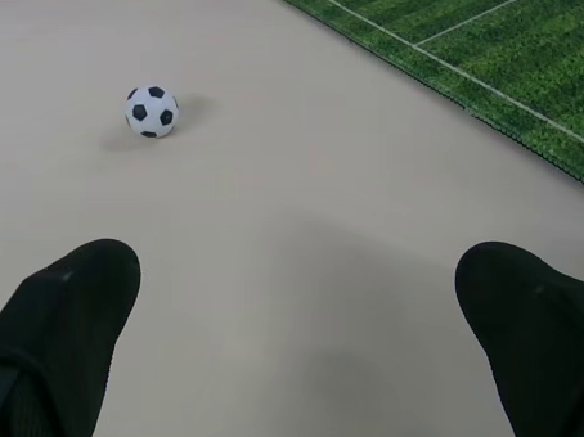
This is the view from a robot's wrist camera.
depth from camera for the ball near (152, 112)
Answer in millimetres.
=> Looks like 227 mm.
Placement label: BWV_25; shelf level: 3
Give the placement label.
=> BWV_25
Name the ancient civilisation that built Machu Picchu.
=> Machu Picchu was built by the Inca civilisation.
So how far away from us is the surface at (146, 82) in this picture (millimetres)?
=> Roughly 282 mm.
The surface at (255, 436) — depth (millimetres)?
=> The surface at (255, 436) sits about 123 mm away.
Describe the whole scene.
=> A small black and white soccer ball rests on a plain, pale surface. A green mat printed like a grass sports pitch with white lines covers the upper right corner. Two dark gripper fingers reach in from the lower left and lower right.
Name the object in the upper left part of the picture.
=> A small soccer ball
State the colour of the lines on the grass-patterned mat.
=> White
